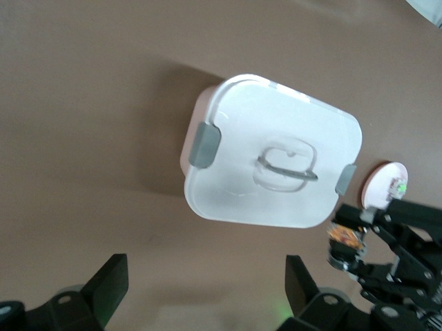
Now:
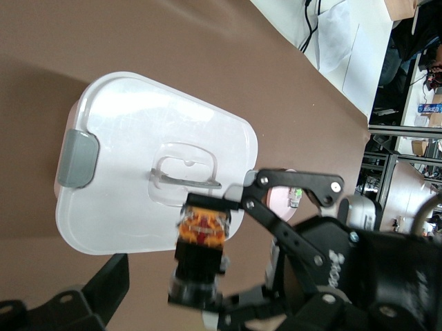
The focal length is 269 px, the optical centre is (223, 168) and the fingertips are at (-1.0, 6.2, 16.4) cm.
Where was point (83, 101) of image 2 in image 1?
[212, 99]
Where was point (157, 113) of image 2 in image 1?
[270, 110]
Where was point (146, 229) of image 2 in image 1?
[247, 205]
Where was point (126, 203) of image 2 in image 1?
[235, 183]
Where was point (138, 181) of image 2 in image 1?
[246, 166]
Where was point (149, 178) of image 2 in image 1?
[255, 165]
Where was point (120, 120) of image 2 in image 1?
[239, 116]
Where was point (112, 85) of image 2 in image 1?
[237, 87]
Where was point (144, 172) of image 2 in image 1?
[252, 159]
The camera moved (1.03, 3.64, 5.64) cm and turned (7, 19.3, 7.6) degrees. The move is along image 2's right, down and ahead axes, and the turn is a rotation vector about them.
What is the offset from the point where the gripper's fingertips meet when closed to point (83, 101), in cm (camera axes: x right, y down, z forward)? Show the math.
Same point in image 1: (212, 99)
Lens distortion: small
Corrected for the turn = (212, 99) rotated by (-7, -19.3, -7.6) degrees = (110, 138)
Disparity in y = 138 − 101 = 37 px
Pixels from centre = 138 − 168 = -30 px
Depth = (focal length × move down − pixels from centre × move ahead) / disparity = (269 × 3.64 − (-30) × 5.64) / 37 = (979.16 − (-169.2)) / 37 = 1148.36 / 37 = 31.0 cm
Right of the camera ≈ -16.3 cm
Down from the camera ≈ -7.8 cm
From the fingertips = (right, down, depth) − fingertips = (-16.3, -7.8, 31.0) − (-1.0, 6.2, 16.4) = (-15.3, -14.0, 14.6) cm
Between the fingers? no
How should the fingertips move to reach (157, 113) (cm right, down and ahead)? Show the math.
Same point in image 1: (270, 110)
Lens distortion: small
Corrected for the turn = (270, 110) rotated by (-7, -19.3, -7.6) degrees = (173, 144)
Disparity in y = 144 − 113 = 31 px
Pixels from centre = 144 − 168 = -24 px
Depth = (focal length × move down − pixels from centre × move ahead) / disparity = (269 × 3.64 − (-24) × 5.64) / 31 = (979.16 − (-135.36)) / 31 = 1114.52 / 31 = 36.0 cm
Right of the camera = (x − centre x) × depth / focal length = (157 − 223) × 36.0 / 269 = -8.8 cm
Down from the camera = (y − centre y) × depth / focal length = (113 − 168) × 36.0 / 269 = -7.4 cm
From the fingertips = (right, down, depth) − fingertips = (-8.8, -7.4, 36.0) − (-1.0, 6.2, 16.4) = (-7.8, -13.6, 19.6) cm
Between the fingers? no
